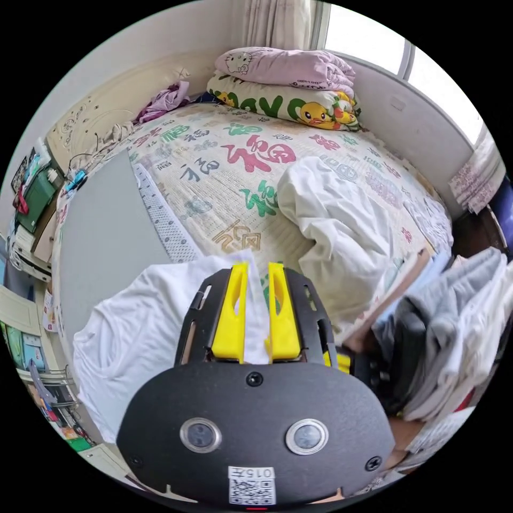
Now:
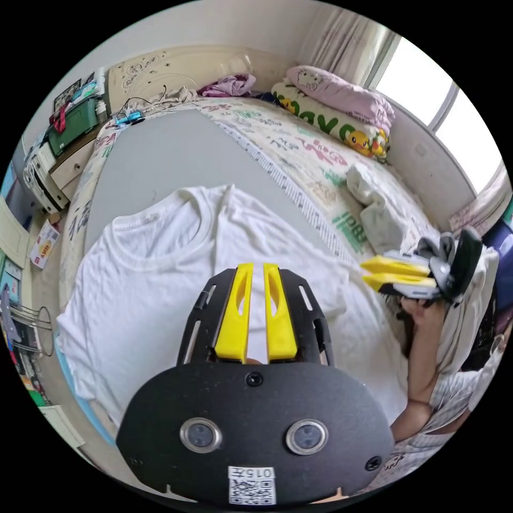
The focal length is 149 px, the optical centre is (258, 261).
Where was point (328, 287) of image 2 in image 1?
hidden
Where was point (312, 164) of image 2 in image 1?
[232, 189]
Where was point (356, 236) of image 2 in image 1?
hidden
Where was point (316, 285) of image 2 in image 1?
hidden
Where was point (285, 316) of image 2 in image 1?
moved
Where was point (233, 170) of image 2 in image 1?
[133, 254]
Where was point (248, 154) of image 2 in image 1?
[149, 217]
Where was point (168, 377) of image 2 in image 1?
on the gripper
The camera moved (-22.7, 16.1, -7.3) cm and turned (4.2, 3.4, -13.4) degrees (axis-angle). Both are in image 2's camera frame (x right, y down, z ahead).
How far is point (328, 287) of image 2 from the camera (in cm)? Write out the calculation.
In image 1: hidden, so can't triangulate
Estimated depth ≈ 24.1 cm
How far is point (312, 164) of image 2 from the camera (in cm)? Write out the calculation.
In image 1: (232, 189)
Lens distortion: too large to triangulate
Estimated depth ≈ 42.2 cm
